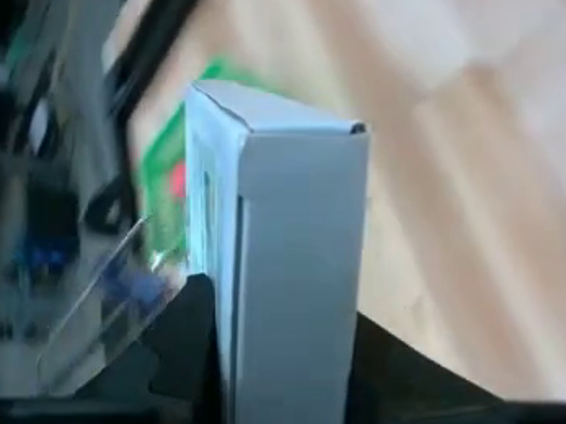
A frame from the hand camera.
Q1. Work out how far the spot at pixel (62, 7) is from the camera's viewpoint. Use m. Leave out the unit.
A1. 3.919

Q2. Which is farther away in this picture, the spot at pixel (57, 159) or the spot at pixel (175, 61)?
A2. spot at pixel (57, 159)

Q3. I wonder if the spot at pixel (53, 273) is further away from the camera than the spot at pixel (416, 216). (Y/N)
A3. Y

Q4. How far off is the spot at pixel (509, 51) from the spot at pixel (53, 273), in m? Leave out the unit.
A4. 3.734

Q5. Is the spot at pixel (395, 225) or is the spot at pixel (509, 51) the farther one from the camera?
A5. spot at pixel (395, 225)

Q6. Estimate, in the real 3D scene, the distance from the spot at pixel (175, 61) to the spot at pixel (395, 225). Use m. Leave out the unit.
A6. 0.366

